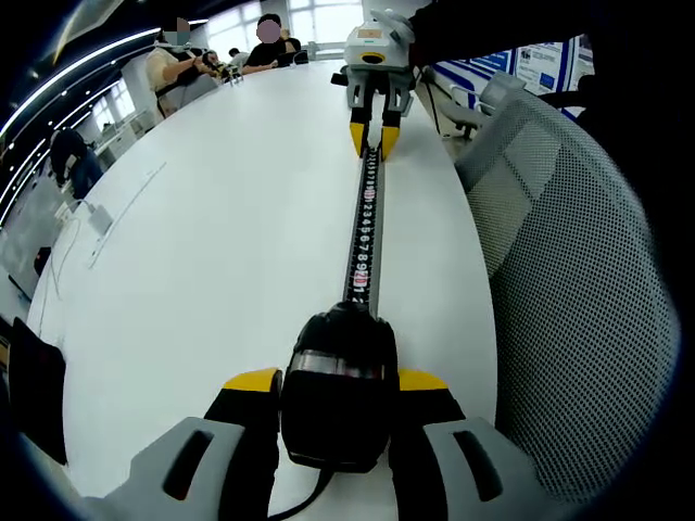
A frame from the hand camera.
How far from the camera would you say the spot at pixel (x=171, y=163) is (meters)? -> 0.373 meters.
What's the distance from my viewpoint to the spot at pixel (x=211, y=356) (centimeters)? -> 15.6 centimeters.
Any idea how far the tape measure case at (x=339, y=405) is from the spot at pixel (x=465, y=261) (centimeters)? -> 18.0 centimeters.
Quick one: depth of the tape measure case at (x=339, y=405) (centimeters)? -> 7.1 centimeters.
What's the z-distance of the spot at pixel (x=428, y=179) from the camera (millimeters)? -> 266 millimeters.
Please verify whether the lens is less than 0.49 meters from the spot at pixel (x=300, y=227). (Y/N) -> Y.
